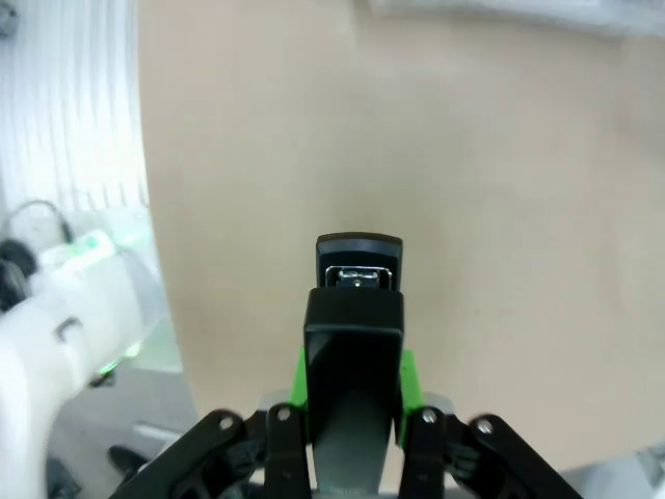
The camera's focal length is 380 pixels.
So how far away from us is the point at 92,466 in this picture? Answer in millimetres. 1840 mm
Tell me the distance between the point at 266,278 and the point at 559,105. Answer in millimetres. 262 mm
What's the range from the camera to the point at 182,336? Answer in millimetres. 323 mm
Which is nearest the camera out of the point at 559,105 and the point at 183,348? the point at 559,105
